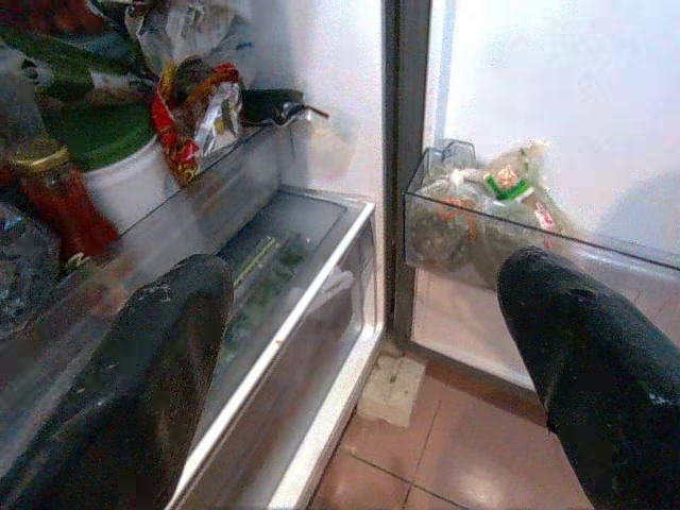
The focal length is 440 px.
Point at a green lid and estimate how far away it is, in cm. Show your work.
Location: (100, 135)
Endpoints: (94, 106), (113, 163)
Apparent size = sqrt((113 - 94)**2 + (163 - 106)**2) = 60 px
Actual size ~ 5.3 cm
Depth = focal length * actual size / apparent size = 440 * 5.3 / 60 = 38.9 cm
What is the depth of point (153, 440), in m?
0.063
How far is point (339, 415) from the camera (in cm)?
66.2
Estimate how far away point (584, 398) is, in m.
0.069
